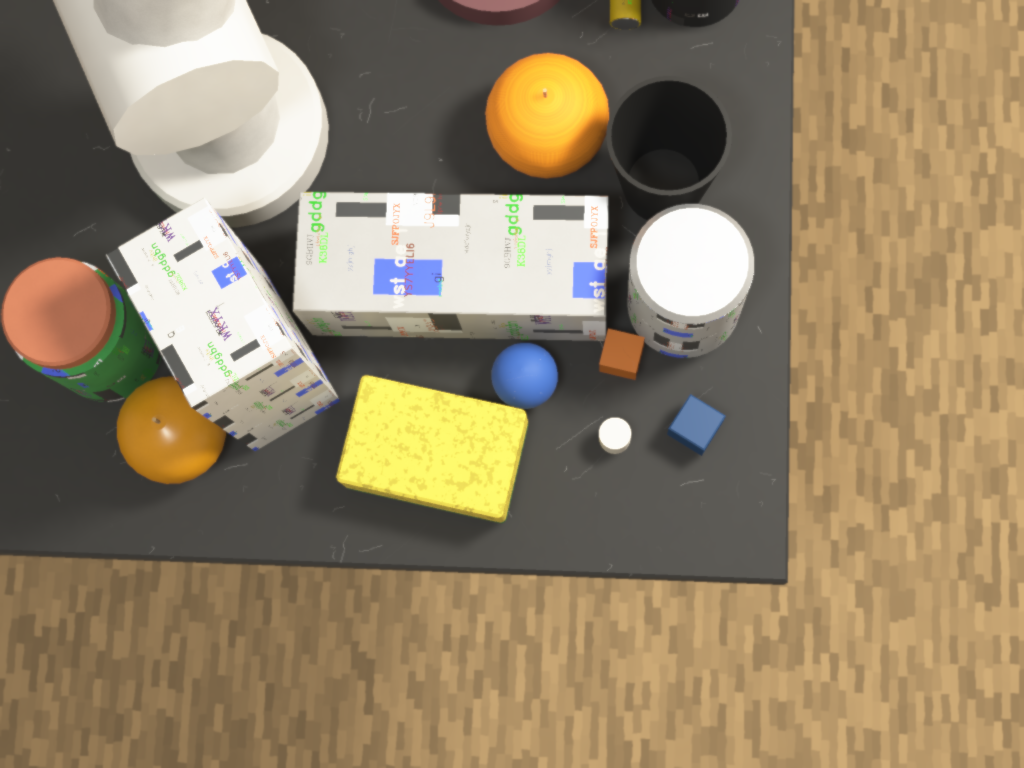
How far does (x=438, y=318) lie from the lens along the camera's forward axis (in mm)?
1033

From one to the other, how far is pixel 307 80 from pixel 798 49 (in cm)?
103.5

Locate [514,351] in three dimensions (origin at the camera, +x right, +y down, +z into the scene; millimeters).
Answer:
(2, -21, 1047)

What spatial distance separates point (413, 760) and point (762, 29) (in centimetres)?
103.4

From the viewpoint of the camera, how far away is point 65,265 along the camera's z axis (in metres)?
0.992

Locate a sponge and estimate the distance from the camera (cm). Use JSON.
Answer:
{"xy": [433, 449], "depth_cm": 103.6}

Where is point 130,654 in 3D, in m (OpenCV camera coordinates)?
(-0.440, 0.312, 1.895)

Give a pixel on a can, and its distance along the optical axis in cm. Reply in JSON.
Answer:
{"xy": [688, 279], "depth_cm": 97.5}

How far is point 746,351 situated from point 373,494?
26.1cm

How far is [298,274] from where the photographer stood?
3.369ft

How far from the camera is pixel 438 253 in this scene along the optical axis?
3.361 feet

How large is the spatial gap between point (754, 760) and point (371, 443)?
95.4 centimetres

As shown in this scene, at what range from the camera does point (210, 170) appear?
1076 mm

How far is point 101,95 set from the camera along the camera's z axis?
90.8 centimetres

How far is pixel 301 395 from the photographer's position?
1.020 meters

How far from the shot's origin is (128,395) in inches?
42.74

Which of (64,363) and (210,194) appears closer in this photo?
(64,363)

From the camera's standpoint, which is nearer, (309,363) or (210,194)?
(309,363)

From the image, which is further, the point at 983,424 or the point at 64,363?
the point at 983,424
